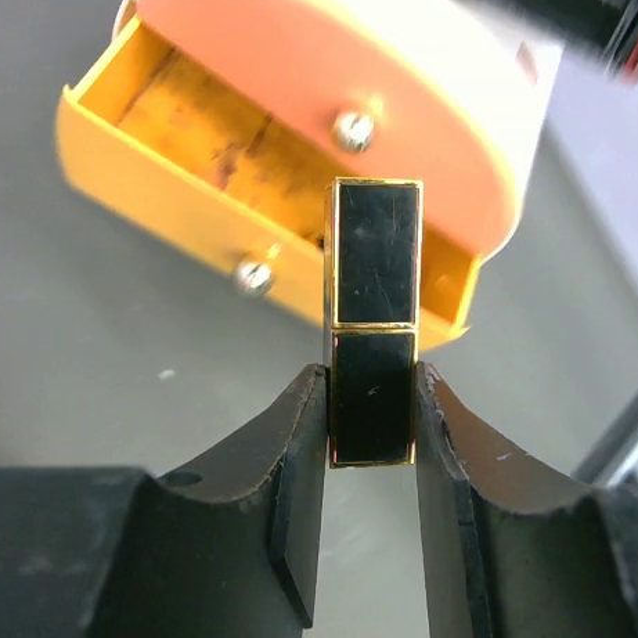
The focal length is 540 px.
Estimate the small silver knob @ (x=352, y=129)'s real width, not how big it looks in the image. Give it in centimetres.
1.8 cm

